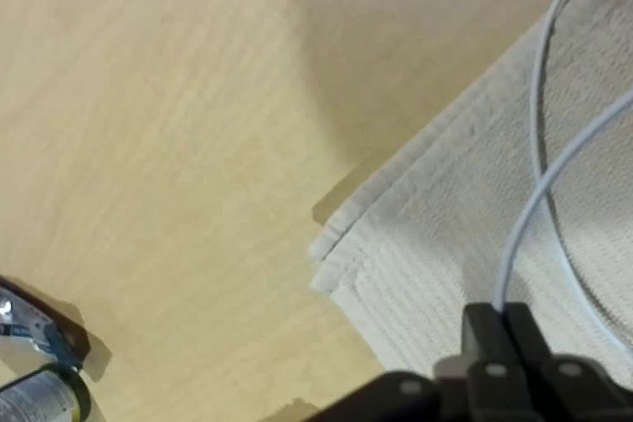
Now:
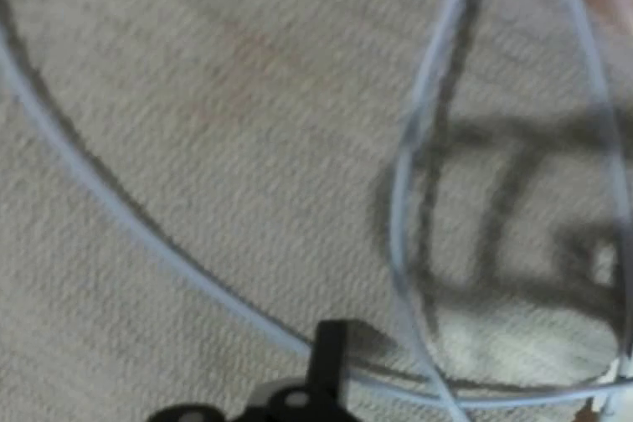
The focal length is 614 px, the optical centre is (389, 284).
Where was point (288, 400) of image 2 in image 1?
on the gripper
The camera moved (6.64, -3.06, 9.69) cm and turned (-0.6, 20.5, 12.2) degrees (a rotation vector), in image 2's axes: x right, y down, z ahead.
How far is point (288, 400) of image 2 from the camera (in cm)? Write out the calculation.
Match in image 1: it moves with the camera, so can't triangulate
Depth by eye ~ 11.5 cm
